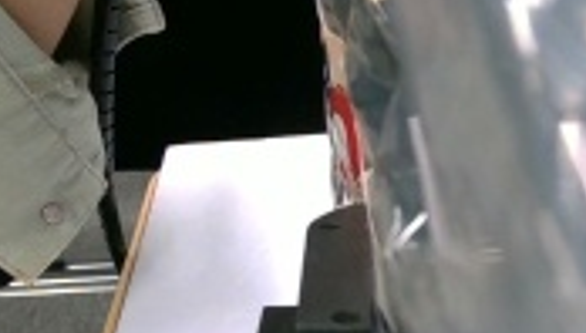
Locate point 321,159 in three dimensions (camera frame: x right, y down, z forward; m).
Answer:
(0.019, -0.004, 0.468)

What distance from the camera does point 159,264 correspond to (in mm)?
398

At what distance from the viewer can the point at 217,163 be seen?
1.565 ft

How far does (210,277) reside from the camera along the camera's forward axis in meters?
0.39

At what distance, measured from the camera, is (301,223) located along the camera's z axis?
41.7cm

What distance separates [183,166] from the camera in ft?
1.56

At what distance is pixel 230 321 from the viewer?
35.7 cm

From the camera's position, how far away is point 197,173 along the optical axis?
0.47 metres

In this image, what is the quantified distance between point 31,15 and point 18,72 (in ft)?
0.07

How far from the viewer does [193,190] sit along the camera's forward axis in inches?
17.83

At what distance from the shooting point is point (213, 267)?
39.2cm

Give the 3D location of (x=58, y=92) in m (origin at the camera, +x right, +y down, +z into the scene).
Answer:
(-0.088, -0.028, 0.291)

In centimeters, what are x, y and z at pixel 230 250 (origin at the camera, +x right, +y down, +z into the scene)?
(-3.3, 4.6, 40.1)
